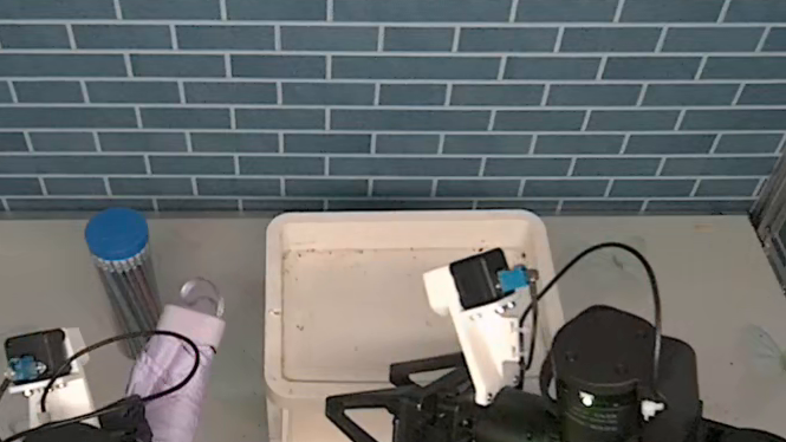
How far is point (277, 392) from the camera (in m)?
0.758
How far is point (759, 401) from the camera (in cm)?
106.2
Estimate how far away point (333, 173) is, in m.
1.225
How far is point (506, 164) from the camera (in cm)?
120.9
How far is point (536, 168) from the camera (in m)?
1.211
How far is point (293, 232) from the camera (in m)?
0.847
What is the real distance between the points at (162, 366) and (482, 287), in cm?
28.0
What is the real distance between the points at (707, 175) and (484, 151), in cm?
32.6
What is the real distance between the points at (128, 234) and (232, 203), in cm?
33.7
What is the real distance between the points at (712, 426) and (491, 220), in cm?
38.3
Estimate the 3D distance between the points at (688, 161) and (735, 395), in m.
0.342
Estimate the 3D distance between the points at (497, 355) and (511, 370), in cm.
1.6
